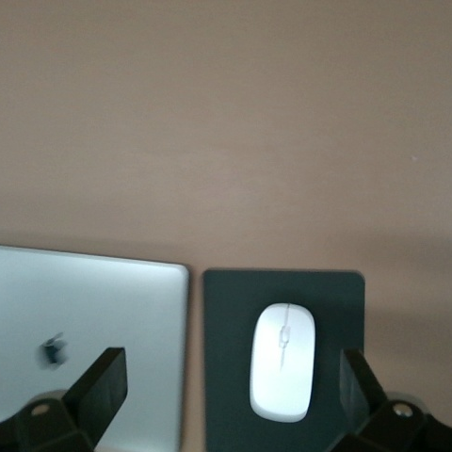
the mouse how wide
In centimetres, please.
About 5.8 cm.
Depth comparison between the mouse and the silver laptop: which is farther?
The silver laptop.
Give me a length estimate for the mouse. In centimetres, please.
About 11.5 cm.
